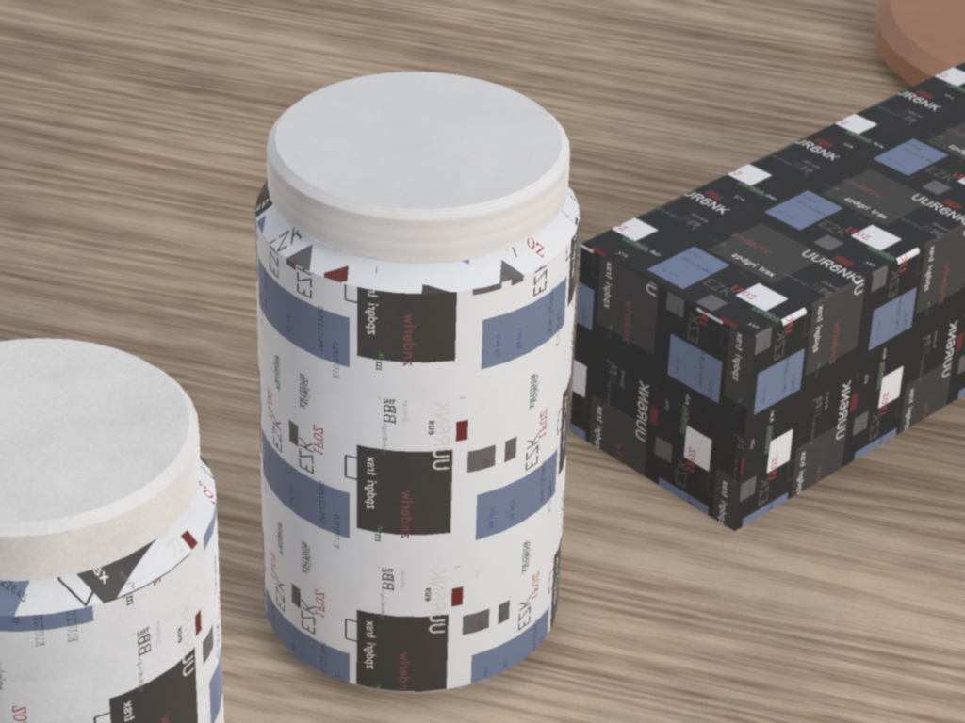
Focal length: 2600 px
<question>Is the spot at pixel (644, 357) in front of the spot at pixel (152, 496), as seen from the camera?</question>
<answer>No.</answer>
<question>Pick the nearer of the spot at pixel (89, 460) and the spot at pixel (921, 222).</question>
<answer>The spot at pixel (89, 460).</answer>
<question>What's the 3D distance the spot at pixel (481, 259) to the jar @ (414, 377)?</question>
<answer>Roughly 3 centimeters.</answer>
<question>depth from camera for the jar @ (414, 377)</question>
<answer>Roughly 62 centimeters.</answer>
<question>Depth to the spot at pixel (288, 442), please.</question>
<answer>Roughly 65 centimeters.</answer>
<question>The spot at pixel (481, 259) closer than 30 centimeters to the lens?</question>
<answer>No.</answer>
